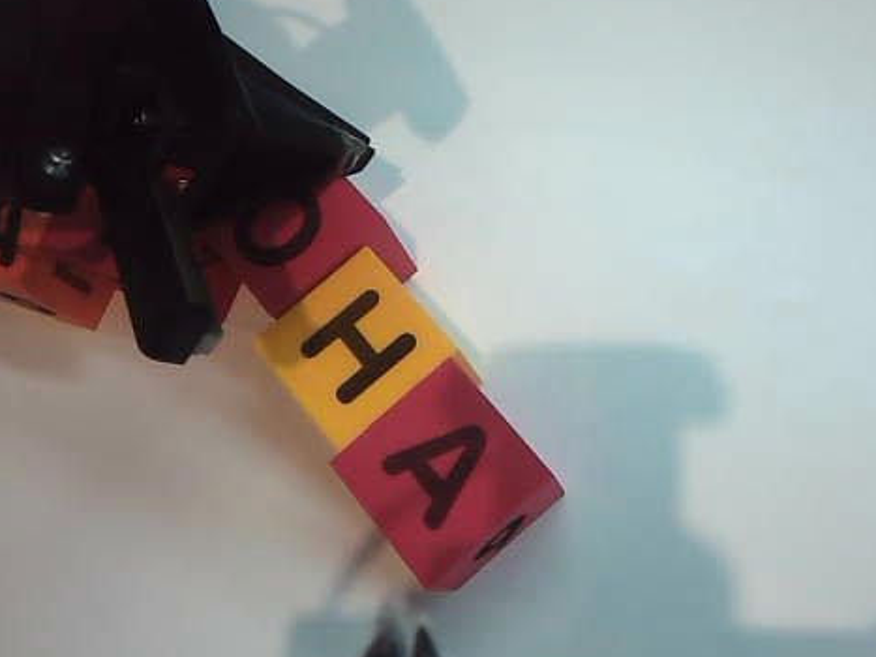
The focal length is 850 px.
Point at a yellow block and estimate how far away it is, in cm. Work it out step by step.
Pixel: (357, 344)
Opposite edges: (299, 399), (419, 303)
Size in the image = √((419 − 299)² + (399 − 303)²) = 154 px
Physical size ≈ 4.9 cm
Depth = focal length × physical size ÷ size in the image = 850 × 4.9 ÷ 154 = 27.0 cm
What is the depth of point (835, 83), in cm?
33.4
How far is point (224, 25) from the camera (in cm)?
38.5
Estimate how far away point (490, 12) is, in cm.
36.7
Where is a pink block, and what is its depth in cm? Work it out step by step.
Pixel: (441, 472)
Opposite edges: (383, 533), (509, 425)
Size in the image = √((509 − 383)² + (533 − 425)²) = 166 px
Physical size ≈ 5.0 cm
Depth = focal length × physical size ÷ size in the image = 850 × 5.0 ÷ 166 = 25.6 cm
